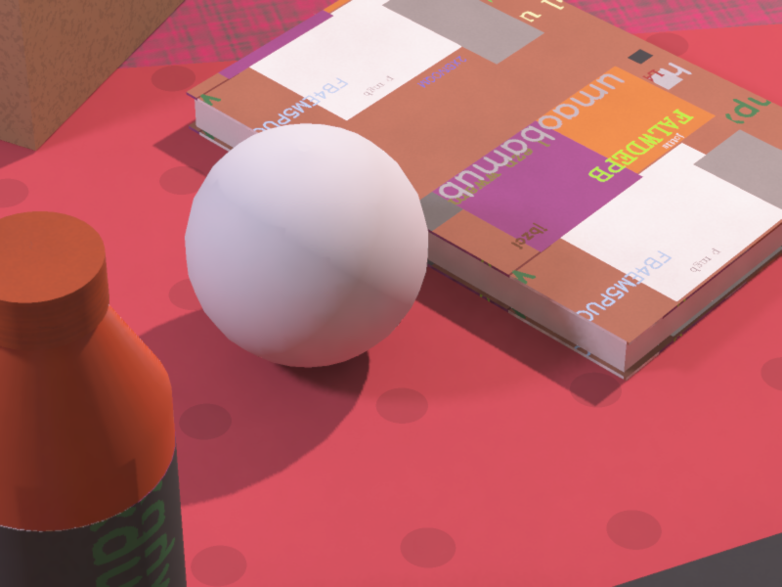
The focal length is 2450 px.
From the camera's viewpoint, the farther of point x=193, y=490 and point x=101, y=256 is point x=193, y=490.
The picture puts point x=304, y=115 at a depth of 0.751 meters.
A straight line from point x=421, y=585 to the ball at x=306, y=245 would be 0.093 meters long.
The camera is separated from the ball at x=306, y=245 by 0.639 meters.
